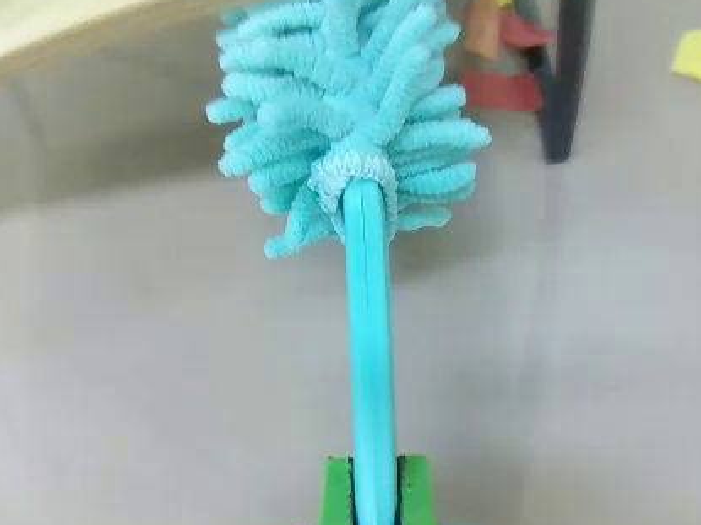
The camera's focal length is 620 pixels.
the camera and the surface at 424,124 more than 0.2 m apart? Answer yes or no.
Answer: No.
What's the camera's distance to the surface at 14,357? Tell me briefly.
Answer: About 0.362 m.
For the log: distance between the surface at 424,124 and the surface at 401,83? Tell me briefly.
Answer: Around 0.014 m, point to point.
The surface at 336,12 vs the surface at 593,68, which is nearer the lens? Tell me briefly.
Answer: The nearer one is the surface at 336,12.
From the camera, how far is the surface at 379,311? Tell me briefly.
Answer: 0.128 m from the camera.
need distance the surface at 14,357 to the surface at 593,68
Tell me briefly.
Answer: My estimate is 0.382 m.
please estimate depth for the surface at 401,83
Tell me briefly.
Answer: The surface at 401,83 sits about 0.139 m away.
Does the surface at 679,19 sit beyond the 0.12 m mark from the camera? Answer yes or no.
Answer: Yes.
